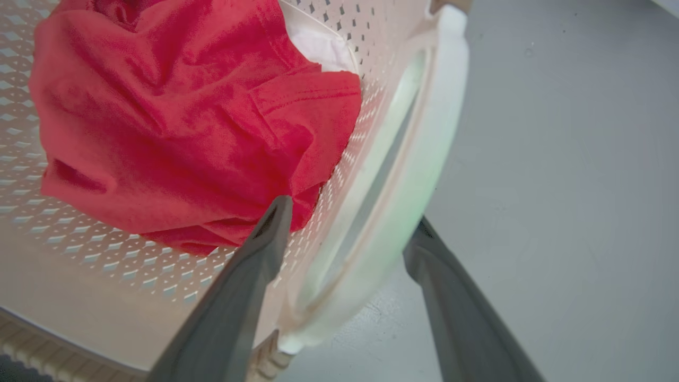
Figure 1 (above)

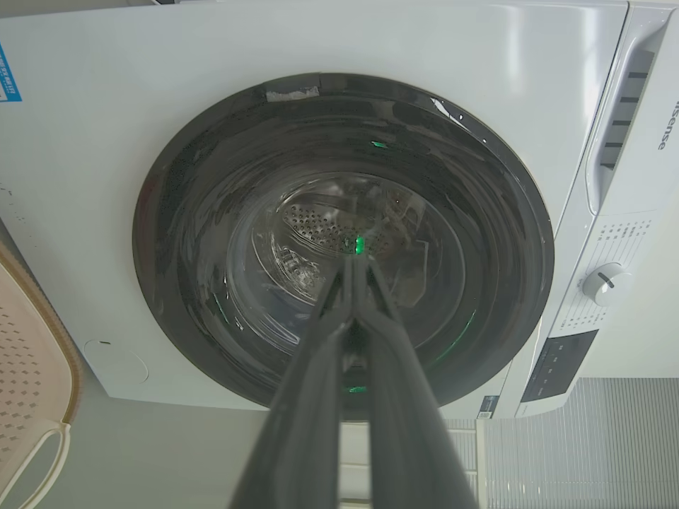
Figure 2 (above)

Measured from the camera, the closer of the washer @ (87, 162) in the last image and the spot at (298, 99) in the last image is the spot at (298, 99) in the last image.
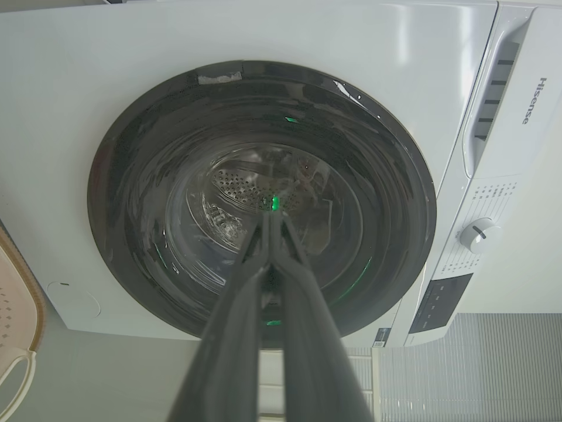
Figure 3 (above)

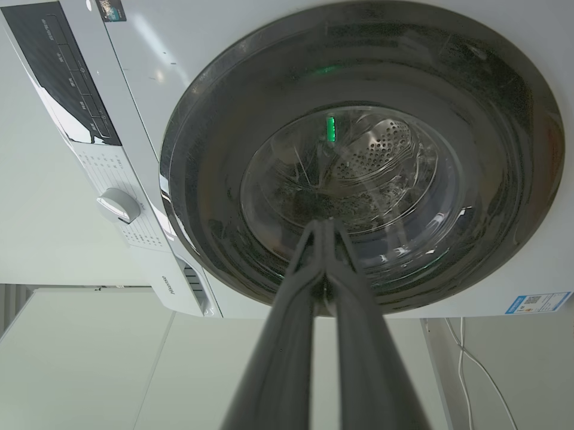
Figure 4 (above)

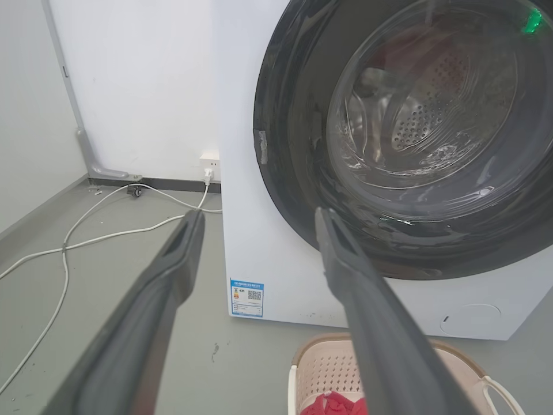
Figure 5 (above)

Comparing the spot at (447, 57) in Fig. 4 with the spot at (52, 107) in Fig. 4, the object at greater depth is the spot at (52, 107) in Fig. 4.
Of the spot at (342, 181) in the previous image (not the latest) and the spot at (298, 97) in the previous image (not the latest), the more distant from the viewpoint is the spot at (342, 181) in the previous image (not the latest).
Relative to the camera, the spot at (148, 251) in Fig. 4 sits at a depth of 52.7 cm.
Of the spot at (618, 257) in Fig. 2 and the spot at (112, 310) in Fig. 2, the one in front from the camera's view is the spot at (618, 257) in Fig. 2.
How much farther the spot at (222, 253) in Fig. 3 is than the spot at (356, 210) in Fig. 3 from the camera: 10.6 cm.
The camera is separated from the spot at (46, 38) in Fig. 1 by 12.9 cm.
